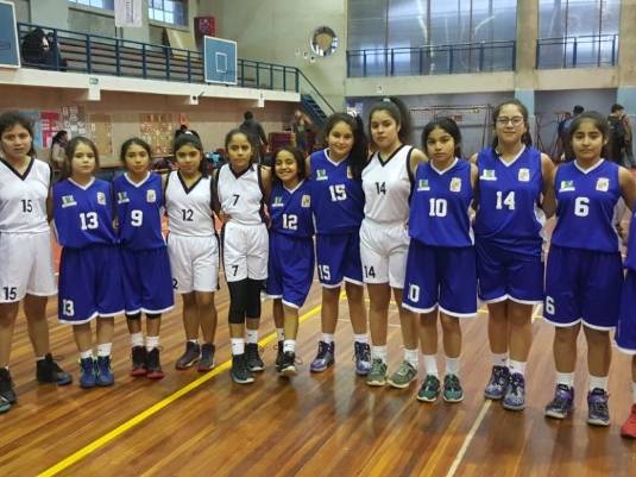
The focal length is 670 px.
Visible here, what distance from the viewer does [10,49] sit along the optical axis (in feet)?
39.1

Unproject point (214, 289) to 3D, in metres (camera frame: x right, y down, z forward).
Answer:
(-0.68, 0.34, 4.40)

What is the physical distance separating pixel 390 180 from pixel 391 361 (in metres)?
1.56

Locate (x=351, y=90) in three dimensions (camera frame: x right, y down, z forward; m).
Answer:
(1.15, -5.12, 23.28)

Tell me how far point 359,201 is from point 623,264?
1544mm

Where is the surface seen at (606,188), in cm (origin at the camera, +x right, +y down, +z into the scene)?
(148, -26, 347)

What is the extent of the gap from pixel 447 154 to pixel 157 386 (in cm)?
238

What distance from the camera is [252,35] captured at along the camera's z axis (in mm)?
24188

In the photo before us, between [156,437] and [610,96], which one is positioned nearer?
[156,437]

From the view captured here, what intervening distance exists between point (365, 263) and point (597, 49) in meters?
19.5

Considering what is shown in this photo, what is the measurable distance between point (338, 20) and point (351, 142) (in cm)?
2034

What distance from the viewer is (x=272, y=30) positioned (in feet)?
78.6

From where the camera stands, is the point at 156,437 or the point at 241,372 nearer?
the point at 156,437

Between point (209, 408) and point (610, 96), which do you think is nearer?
point (209, 408)

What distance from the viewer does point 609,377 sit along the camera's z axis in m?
4.48

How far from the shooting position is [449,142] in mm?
3754

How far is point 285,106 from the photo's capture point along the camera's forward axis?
76.2 ft

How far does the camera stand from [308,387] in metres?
4.36

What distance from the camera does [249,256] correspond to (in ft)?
14.3

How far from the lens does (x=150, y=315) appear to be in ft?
14.4

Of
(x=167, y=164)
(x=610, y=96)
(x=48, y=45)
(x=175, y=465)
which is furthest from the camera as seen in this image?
(x=610, y=96)

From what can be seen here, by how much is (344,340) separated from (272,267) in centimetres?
124

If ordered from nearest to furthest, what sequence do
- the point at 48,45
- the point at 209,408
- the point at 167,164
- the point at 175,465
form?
the point at 175,465 → the point at 209,408 → the point at 48,45 → the point at 167,164
